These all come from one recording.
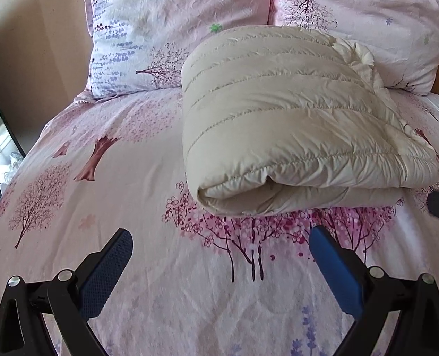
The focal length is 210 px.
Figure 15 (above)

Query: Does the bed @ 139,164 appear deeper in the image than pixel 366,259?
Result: Yes.
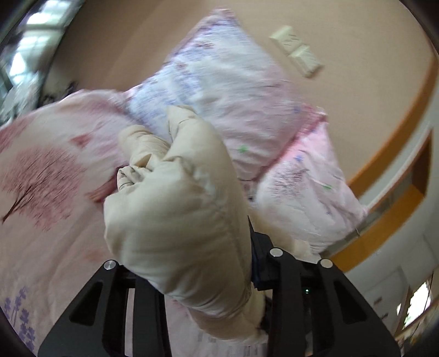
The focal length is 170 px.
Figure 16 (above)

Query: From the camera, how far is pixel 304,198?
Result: Around 19 inches.
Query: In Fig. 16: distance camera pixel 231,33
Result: Around 13 inches.
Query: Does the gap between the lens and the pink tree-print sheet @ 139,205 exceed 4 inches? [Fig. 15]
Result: Yes.
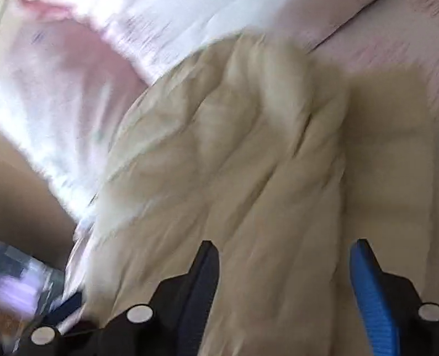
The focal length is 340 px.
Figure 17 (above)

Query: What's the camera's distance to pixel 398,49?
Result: Around 10 inches.
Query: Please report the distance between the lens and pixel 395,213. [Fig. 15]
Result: Around 6 inches.
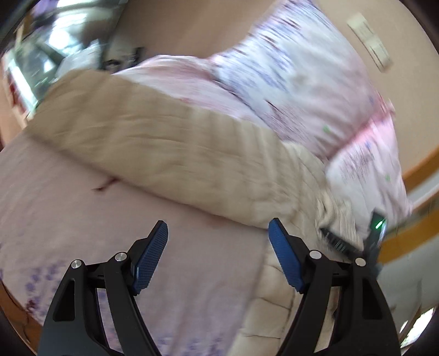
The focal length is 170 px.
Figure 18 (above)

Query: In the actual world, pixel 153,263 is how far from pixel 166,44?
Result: Around 26 inches.
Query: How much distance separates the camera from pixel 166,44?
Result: Around 18 inches.
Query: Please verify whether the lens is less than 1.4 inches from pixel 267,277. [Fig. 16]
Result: No.
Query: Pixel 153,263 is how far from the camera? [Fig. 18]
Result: Around 3 inches.
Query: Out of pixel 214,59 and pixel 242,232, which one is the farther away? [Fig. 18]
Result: Pixel 214,59.
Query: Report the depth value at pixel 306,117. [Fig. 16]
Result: Around 18 inches.
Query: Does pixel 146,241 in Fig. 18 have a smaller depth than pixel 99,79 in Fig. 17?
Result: Yes.
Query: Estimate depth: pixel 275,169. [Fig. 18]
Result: Around 10 inches.
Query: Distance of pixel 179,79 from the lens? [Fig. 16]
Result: Around 14 inches.
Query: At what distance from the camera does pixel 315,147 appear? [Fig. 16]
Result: Around 17 inches.
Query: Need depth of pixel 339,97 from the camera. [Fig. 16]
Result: Around 18 inches.
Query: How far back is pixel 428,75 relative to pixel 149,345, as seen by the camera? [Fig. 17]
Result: Around 6 inches.
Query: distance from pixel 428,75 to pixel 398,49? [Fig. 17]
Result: Around 2 inches.
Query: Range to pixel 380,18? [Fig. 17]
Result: Around 12 inches.
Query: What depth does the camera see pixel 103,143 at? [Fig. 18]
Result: Around 5 inches.
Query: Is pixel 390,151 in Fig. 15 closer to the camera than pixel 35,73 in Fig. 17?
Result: Yes.
